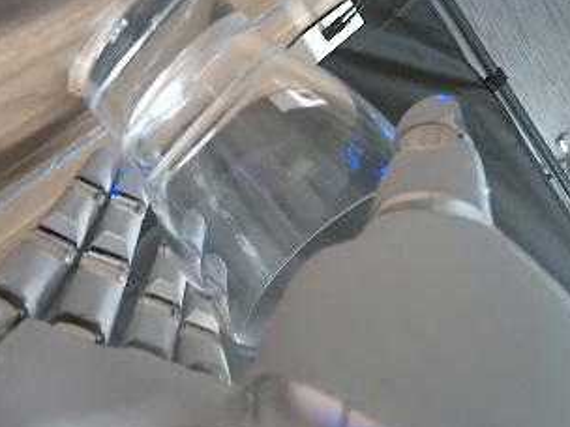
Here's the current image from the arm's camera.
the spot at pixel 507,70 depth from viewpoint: 1871mm.
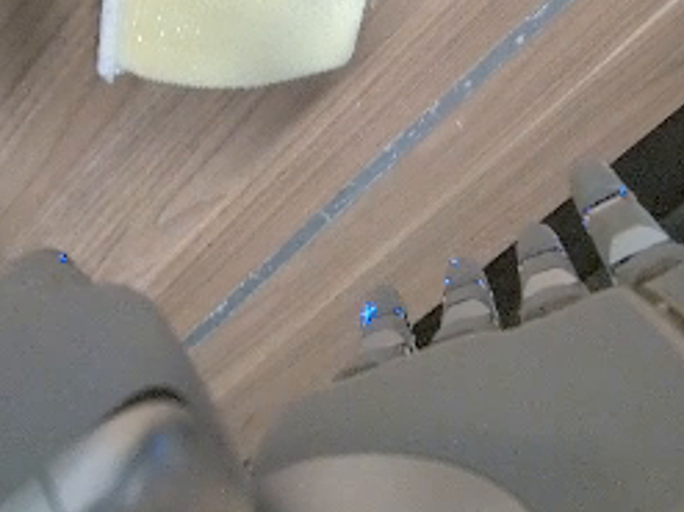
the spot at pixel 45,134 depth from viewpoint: 239mm.
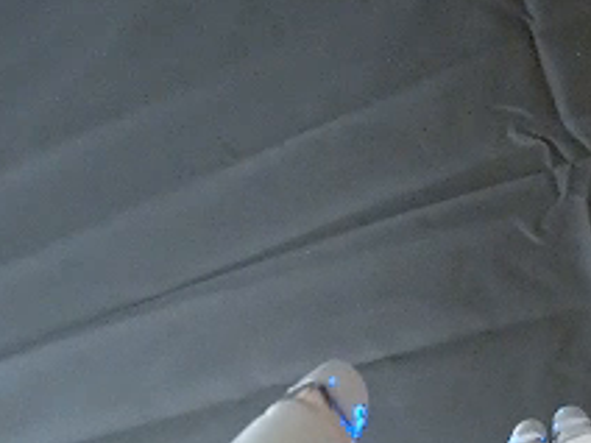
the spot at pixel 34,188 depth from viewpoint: 681mm.
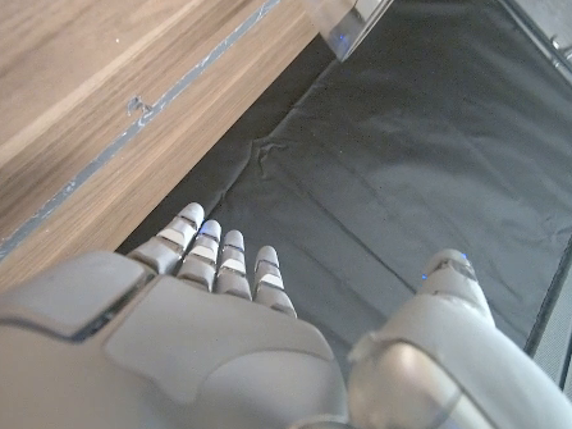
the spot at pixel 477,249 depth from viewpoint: 704mm.
